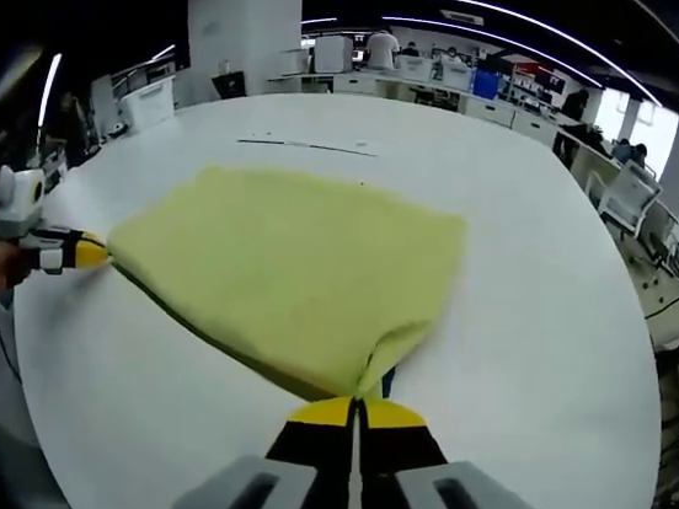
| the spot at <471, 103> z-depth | 160 centimetres |
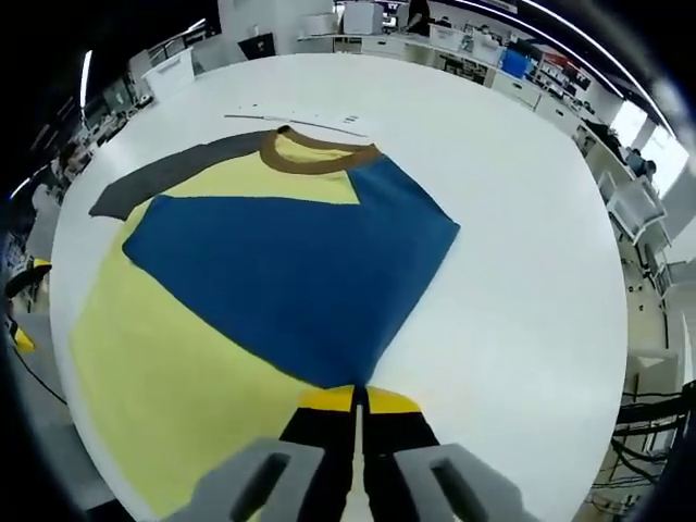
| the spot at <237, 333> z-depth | 14 centimetres |
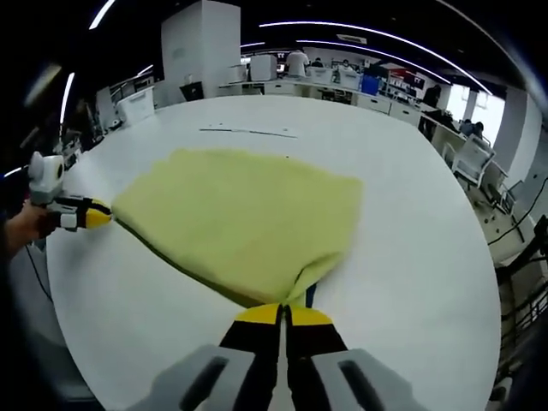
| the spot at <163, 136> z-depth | 44 centimetres |
